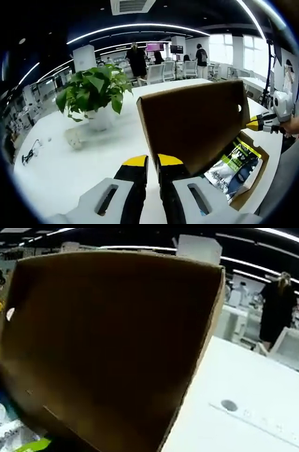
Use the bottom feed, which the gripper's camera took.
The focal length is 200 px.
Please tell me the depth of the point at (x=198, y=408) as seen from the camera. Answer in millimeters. Around 370 mm.
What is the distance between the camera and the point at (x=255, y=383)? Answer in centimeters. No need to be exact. Around 54 cm.
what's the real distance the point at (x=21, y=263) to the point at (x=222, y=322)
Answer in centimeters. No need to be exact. Around 308 cm.
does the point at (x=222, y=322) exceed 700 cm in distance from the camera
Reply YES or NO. NO.
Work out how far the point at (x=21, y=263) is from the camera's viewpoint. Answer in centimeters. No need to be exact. Around 22 cm.
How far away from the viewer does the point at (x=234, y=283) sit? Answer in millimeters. Around 5863 mm.
